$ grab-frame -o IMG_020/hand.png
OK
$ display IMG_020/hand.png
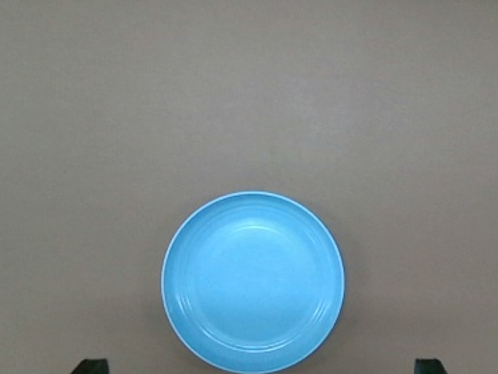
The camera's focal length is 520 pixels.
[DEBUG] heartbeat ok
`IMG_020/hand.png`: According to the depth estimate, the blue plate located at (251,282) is 57.5 cm from the camera.
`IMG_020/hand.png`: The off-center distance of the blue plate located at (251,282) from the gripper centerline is 4.0 cm to the left.
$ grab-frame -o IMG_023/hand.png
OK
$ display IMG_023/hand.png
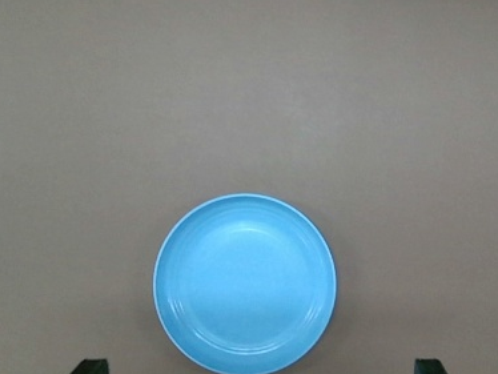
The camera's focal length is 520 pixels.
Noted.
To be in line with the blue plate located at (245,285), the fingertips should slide 4.6 cm to the left.
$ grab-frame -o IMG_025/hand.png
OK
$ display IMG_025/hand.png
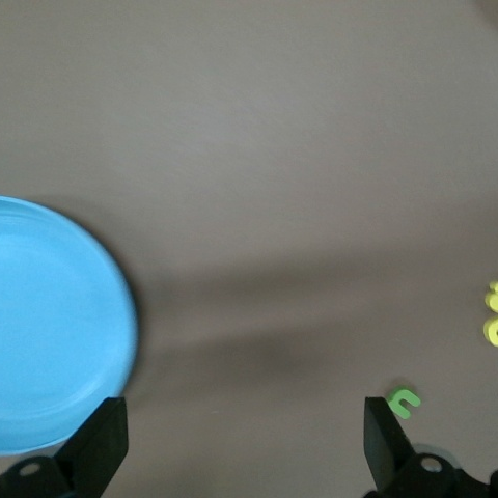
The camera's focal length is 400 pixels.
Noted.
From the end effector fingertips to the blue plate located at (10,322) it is 24.3 cm.
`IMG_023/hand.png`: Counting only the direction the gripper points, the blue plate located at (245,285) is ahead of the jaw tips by 40.4 cm.
